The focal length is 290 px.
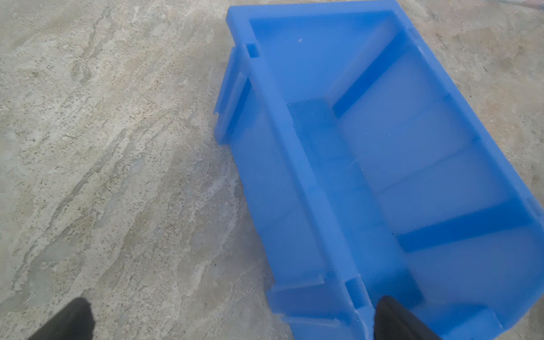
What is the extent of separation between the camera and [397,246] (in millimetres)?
296

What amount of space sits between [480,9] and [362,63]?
38.0 cm

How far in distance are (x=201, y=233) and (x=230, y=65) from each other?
4.90 inches

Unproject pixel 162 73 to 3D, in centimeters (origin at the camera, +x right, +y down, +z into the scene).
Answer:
(-11.1, -9.1, 27.5)

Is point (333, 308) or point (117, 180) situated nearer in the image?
point (333, 308)

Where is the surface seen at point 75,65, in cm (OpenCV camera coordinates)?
(-18.6, -9.2, 24.7)

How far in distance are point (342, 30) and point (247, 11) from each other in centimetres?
9.0

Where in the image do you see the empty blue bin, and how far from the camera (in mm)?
(278, 129), 160 mm

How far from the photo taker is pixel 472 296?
9.77 inches

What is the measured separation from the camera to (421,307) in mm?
281

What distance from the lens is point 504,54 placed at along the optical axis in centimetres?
47.7

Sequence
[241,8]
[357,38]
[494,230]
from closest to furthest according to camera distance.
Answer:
[241,8], [494,230], [357,38]

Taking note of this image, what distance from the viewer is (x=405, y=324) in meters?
0.088

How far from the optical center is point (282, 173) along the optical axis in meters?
0.180

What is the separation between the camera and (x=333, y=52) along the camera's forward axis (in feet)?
0.851

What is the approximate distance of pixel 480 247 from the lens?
0.235 metres

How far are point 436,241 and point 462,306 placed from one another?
0.146 ft

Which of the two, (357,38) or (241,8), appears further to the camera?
(357,38)
